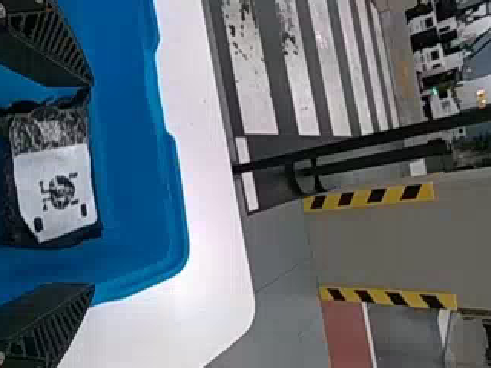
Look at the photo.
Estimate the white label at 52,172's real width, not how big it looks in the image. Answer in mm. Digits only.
53
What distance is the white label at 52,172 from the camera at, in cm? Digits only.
22.2
